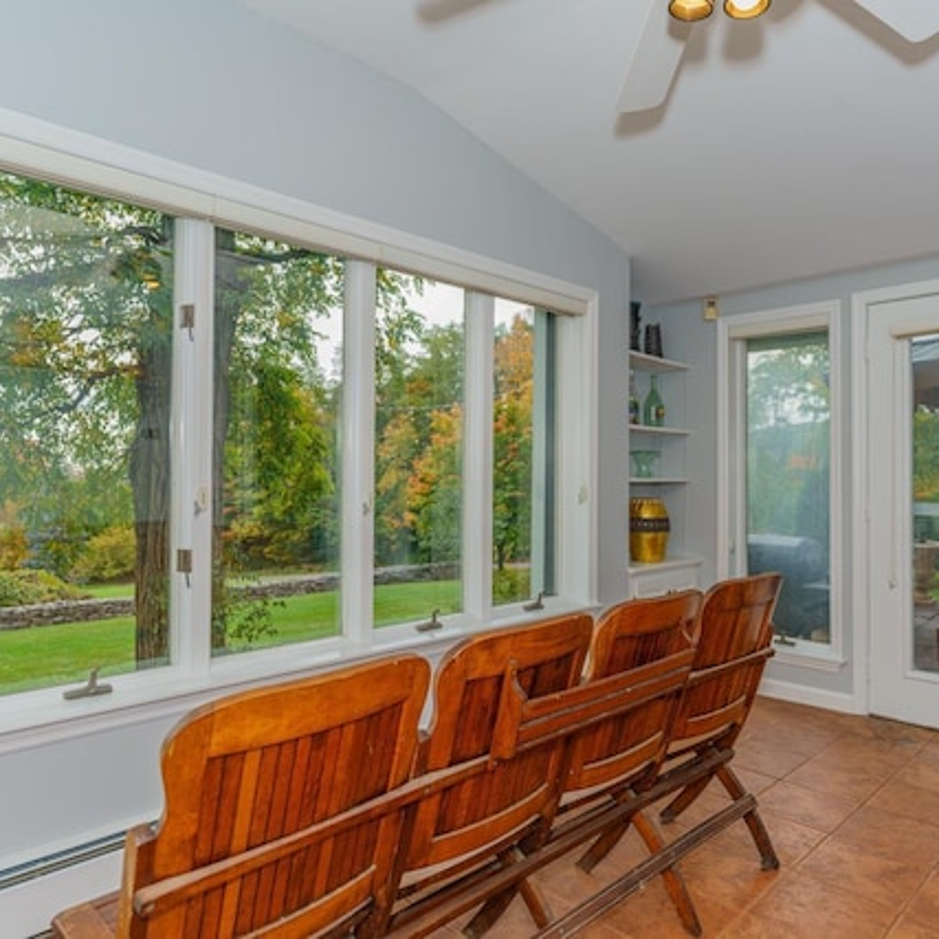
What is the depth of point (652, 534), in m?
4.28
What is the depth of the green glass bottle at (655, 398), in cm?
460.2
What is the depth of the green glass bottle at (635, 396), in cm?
453.9
